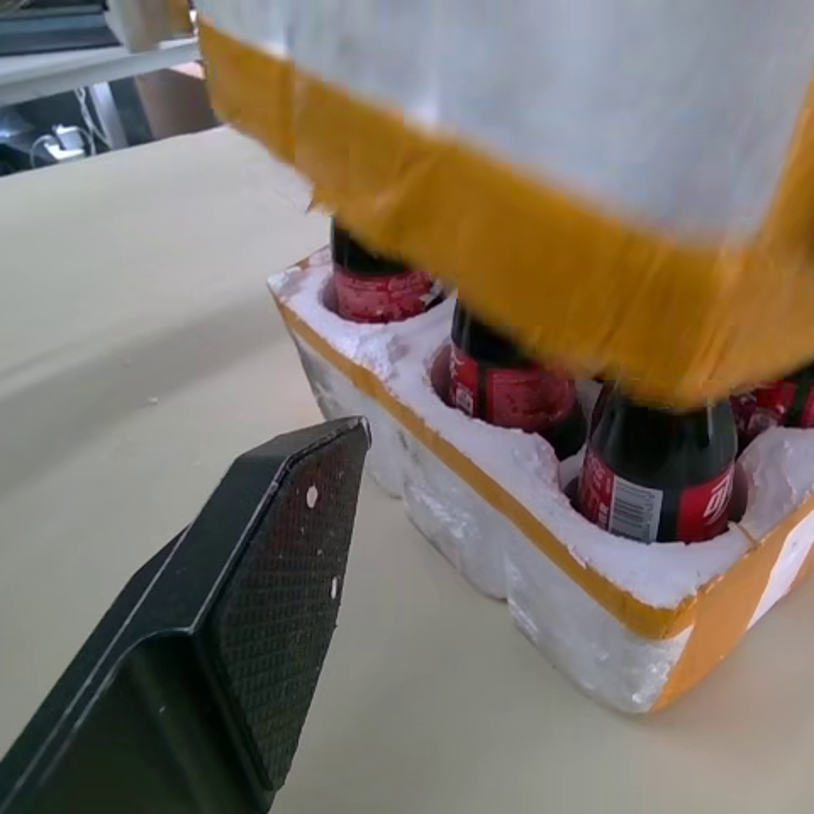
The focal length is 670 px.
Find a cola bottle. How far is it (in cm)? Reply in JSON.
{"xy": [657, 479], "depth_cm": 19.5}
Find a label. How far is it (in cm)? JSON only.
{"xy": [638, 512], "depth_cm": 20.4}
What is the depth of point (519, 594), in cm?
25.5
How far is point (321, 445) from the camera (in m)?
0.09
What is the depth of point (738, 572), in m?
0.20
